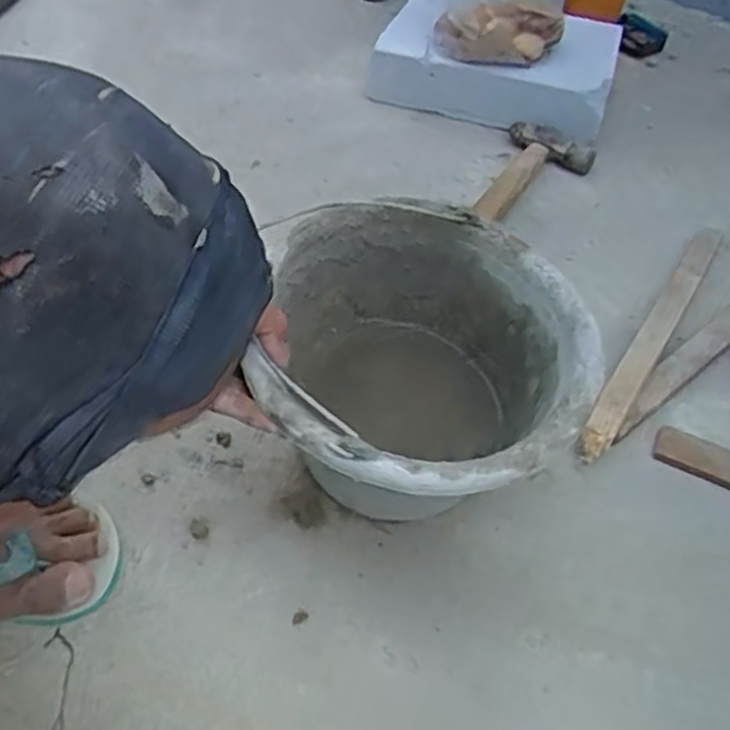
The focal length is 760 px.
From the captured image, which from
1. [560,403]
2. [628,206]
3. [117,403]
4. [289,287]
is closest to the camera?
[117,403]

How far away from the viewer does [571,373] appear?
0.539 metres

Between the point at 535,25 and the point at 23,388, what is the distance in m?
0.899

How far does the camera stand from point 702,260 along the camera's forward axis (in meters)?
0.832

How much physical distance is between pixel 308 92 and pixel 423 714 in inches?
31.75

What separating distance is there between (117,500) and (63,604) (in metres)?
0.098

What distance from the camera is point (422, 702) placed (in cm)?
54.3

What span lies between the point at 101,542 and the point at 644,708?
40.9 cm

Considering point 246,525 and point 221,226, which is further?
point 246,525

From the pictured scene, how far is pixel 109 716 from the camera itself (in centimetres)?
52.4

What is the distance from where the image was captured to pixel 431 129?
3.266ft

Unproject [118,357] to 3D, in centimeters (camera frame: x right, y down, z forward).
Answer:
(-7.3, -0.2, 22.1)

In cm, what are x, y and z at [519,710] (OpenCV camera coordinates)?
(10.6, 23.9, 54.2)

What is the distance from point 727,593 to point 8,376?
1.879ft

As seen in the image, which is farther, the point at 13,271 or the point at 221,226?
the point at 221,226

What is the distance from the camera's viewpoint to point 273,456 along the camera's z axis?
65.9 centimetres

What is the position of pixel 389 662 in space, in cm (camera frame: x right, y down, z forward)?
(1.7, 21.4, 55.8)

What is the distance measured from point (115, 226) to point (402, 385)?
1.520 feet

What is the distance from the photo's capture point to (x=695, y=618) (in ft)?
1.931

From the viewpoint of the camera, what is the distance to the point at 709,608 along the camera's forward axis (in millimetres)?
595

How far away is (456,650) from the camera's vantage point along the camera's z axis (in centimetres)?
56.8

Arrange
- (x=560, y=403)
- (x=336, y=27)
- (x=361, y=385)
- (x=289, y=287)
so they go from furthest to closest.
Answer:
1. (x=336, y=27)
2. (x=361, y=385)
3. (x=289, y=287)
4. (x=560, y=403)

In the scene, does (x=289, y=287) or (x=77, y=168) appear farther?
(x=289, y=287)
